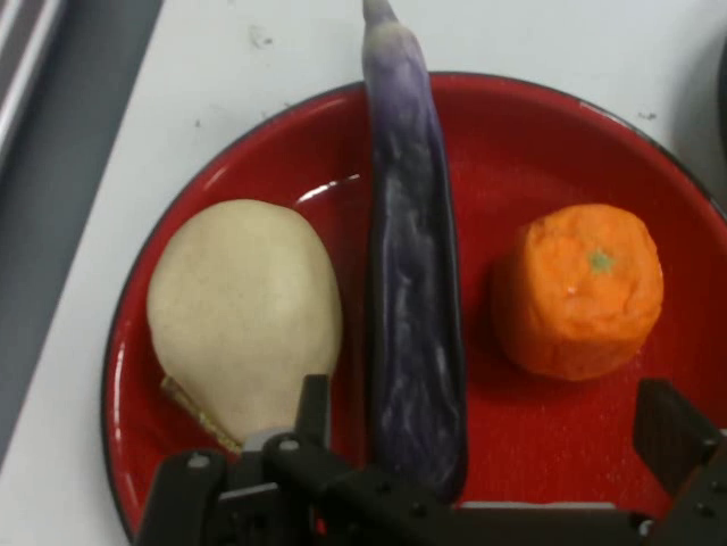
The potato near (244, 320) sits 230 millimeters from the camera.
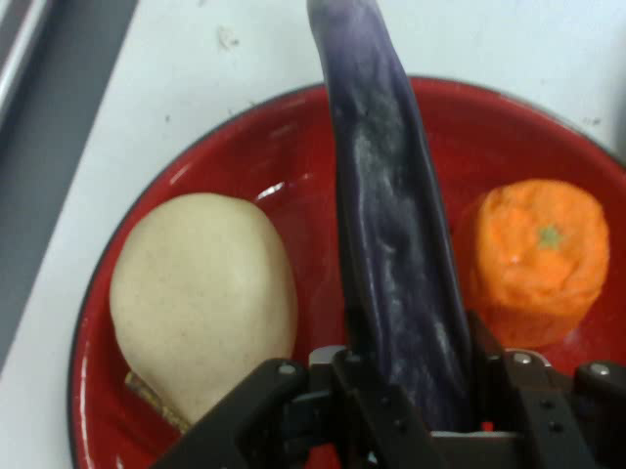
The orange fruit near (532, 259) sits 211 millimeters from the camera.
